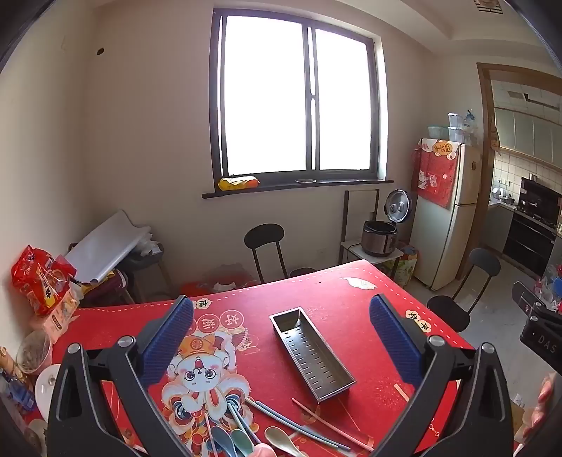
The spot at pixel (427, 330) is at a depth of 497 millimetres.
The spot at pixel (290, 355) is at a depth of 451 millimetres.
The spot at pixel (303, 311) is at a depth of 585 millimetres.
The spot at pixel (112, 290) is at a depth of 725 millimetres.
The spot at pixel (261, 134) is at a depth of 1385 millimetres.
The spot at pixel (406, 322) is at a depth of 82 millimetres.
